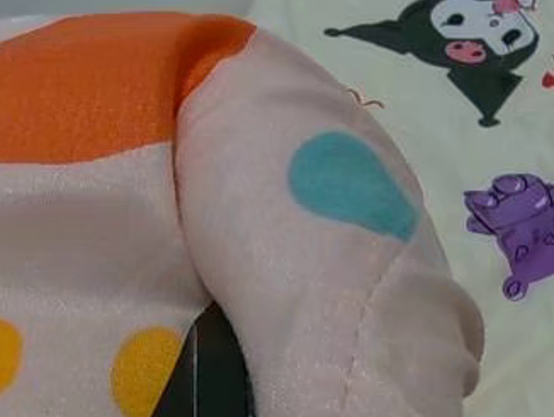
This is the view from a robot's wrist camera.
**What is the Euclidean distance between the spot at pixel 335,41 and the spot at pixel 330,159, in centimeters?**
About 67.8 cm, straight-line.

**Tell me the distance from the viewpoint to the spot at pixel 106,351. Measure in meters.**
It's roughly 0.099 m from the lens.

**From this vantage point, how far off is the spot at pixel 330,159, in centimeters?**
About 9.7 cm.

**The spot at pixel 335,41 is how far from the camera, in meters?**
About 0.751 m.

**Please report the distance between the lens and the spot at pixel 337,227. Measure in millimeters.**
Depth: 84 mm.

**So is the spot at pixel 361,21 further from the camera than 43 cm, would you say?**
Yes

